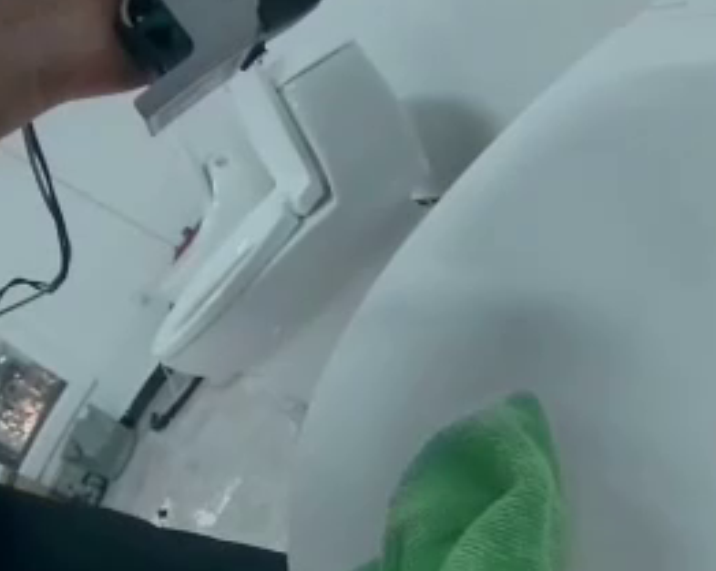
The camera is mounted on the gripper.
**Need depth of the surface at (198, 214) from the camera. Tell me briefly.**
The distance from the camera to the surface at (198, 214) is 246.4 cm.

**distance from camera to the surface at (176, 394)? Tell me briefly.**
The surface at (176, 394) appears at a camera distance of 213.9 cm.

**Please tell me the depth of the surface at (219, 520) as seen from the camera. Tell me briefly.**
From the viewpoint of this photo, the surface at (219, 520) is 116.6 cm away.

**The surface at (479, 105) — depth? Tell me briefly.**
The z-distance from the camera to the surface at (479, 105) is 97.1 cm.

